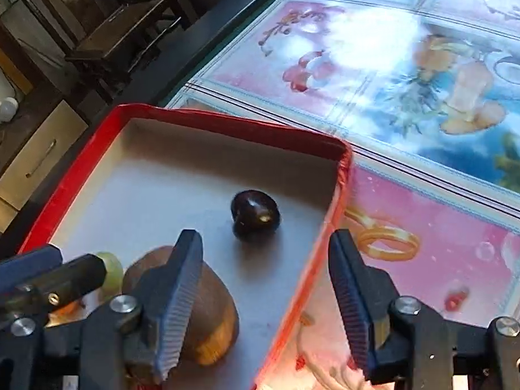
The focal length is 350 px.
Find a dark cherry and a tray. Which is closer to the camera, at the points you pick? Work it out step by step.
Dark cherry: at (256, 212), depth: about 17.1 cm
Tray: at (155, 174), depth: about 23.8 cm
Compare the depths: 17.1 < 23.8
Answer: dark cherry
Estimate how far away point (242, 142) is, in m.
0.215
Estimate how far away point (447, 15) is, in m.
0.238
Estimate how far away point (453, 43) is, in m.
0.219
